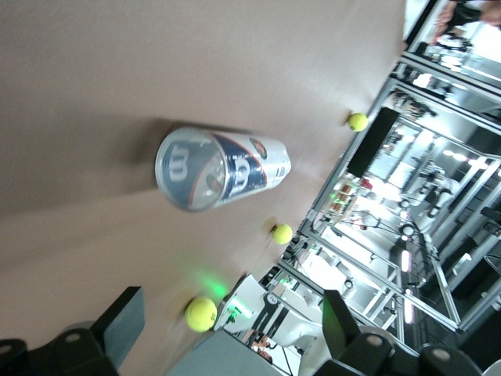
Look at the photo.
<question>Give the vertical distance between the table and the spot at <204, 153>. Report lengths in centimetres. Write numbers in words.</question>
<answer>Four centimetres</answer>
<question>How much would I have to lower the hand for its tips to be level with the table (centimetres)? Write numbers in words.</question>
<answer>Fourteen centimetres</answer>
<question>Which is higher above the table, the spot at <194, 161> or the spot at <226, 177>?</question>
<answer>The spot at <226, 177></answer>
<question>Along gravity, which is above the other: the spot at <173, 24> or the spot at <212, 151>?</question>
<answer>The spot at <212, 151></answer>
